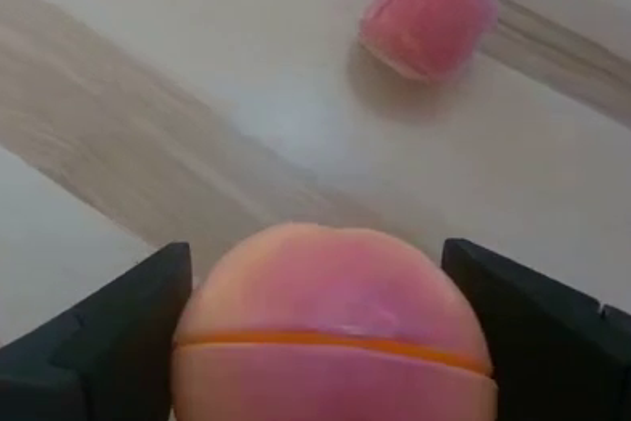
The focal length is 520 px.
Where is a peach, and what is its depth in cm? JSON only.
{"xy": [333, 362], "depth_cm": 7.0}
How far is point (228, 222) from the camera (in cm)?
12.5
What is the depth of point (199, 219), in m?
0.126
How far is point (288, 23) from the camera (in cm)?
14.3
